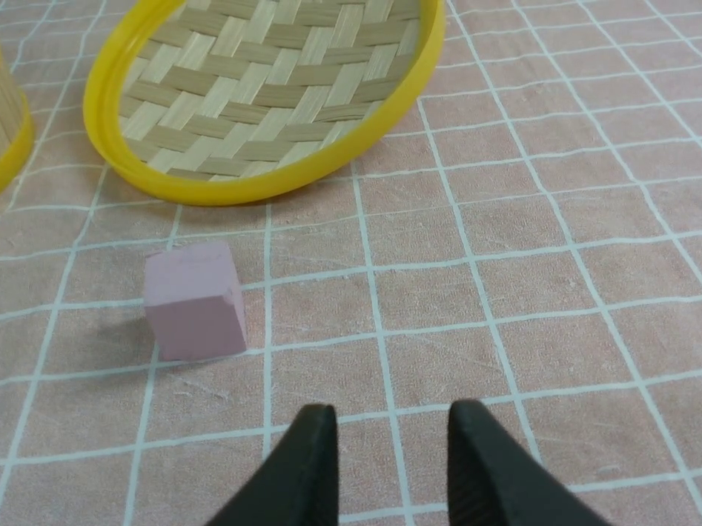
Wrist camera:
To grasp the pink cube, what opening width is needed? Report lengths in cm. 3.7cm
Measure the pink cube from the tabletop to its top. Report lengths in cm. 3.5cm
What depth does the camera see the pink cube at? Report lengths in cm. 26.3cm
